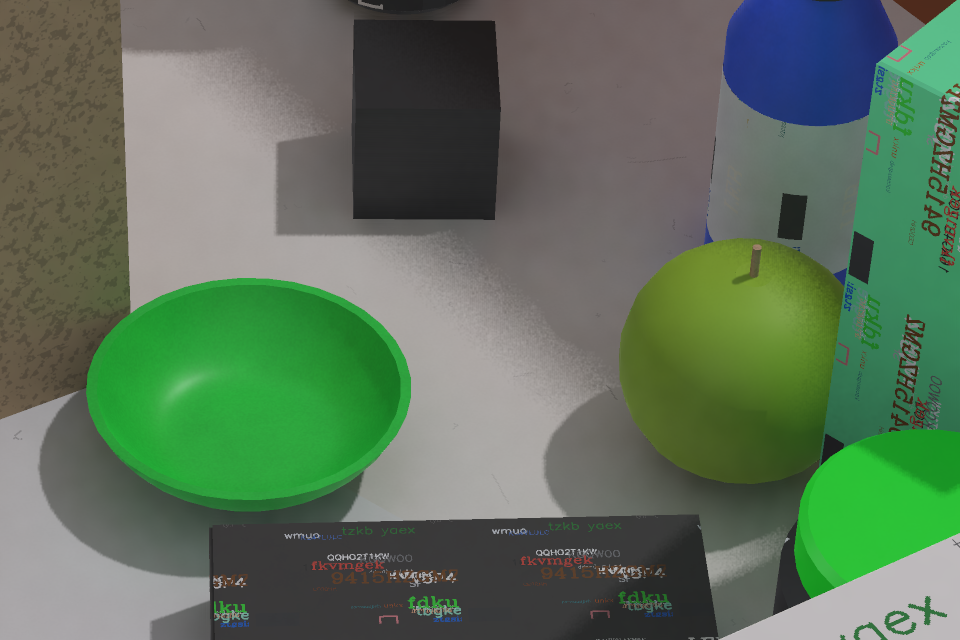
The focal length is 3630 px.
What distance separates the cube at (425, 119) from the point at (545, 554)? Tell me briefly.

They're about 176 mm apart.

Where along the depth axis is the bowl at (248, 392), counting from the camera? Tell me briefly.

It's roughly 1056 mm from the lens.

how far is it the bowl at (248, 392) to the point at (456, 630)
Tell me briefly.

Estimated: 133 mm.

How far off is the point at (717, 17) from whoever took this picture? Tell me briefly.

1207 mm.

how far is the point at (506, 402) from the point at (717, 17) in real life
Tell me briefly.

Around 202 mm, point to point.

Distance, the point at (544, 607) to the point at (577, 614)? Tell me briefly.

Looks like 9 mm.

